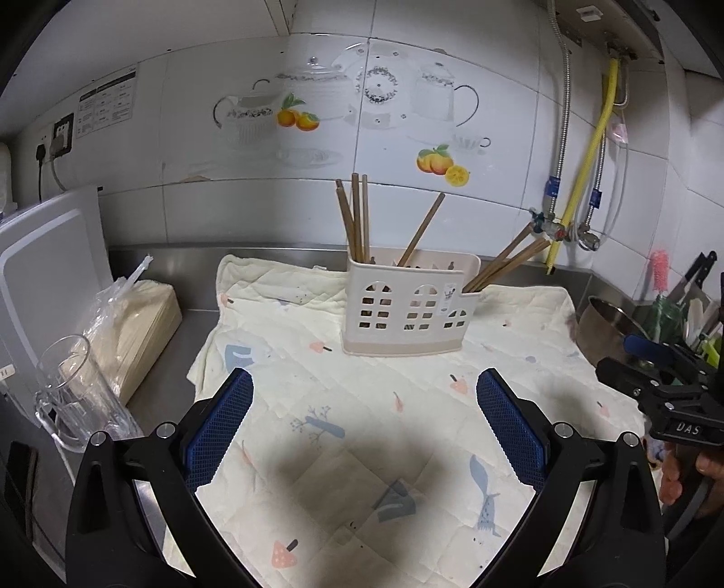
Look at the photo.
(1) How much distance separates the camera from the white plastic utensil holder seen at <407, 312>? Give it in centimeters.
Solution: Roughly 36.3 cm
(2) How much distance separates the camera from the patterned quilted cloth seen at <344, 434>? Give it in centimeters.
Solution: Roughly 27.2 cm
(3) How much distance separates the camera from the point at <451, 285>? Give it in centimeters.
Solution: Roughly 35.1 cm
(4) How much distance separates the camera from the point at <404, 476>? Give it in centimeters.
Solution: Roughly 23.1 cm
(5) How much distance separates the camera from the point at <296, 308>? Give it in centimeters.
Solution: Roughly 44.2 cm
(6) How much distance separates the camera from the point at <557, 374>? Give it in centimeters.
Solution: Roughly 37.6 cm
